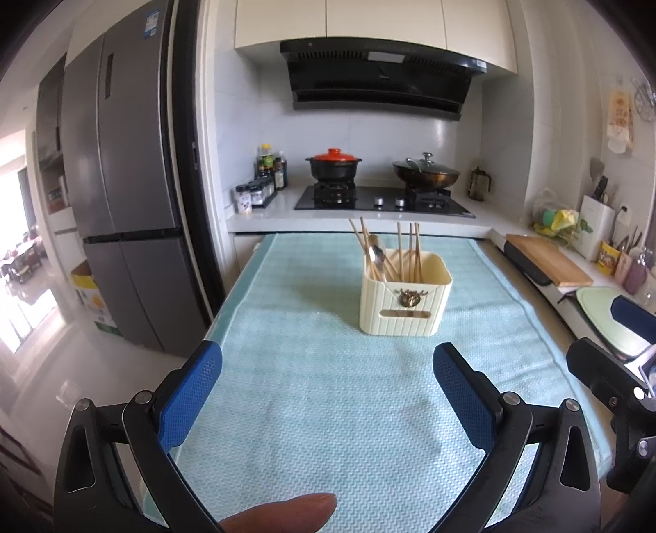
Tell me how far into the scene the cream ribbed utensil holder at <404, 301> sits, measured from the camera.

42.0 cm.

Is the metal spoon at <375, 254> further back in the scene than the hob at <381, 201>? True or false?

False.

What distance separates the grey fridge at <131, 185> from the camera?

75.7 cm.

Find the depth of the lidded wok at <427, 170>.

91.3 cm.

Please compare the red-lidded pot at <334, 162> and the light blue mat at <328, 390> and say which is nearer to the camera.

The light blue mat.

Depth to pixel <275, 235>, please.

87.9 cm.

